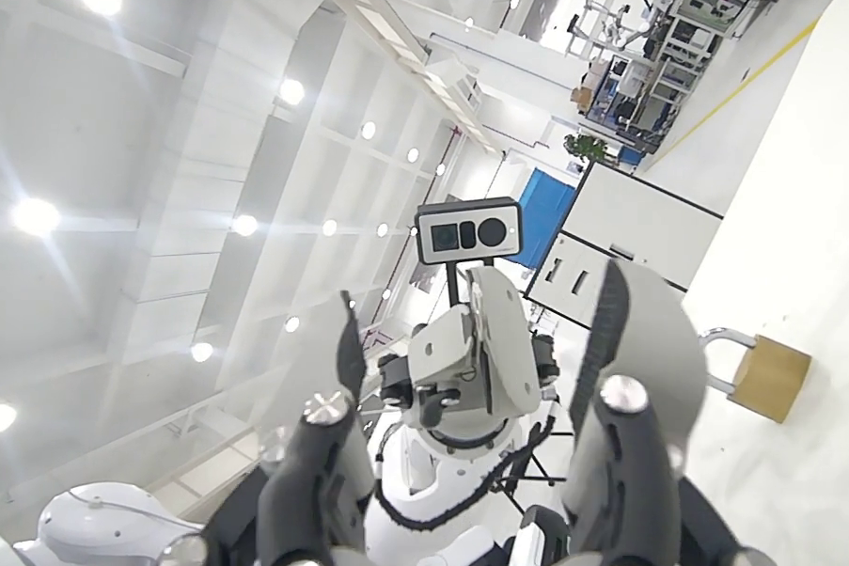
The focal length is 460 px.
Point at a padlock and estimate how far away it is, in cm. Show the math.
Location: (769, 378)
Edges: (732, 401), (761, 336)
Size in pixels = √((761 - 732)² + (401 - 336)²) = 71 px
True size ≈ 4.1 cm
Depth = focal length · true size / size in pixels = 460 · 4.1 / 71 = 26.6 cm
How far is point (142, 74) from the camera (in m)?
2.892
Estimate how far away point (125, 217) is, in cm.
321.4
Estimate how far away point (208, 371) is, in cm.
449.6
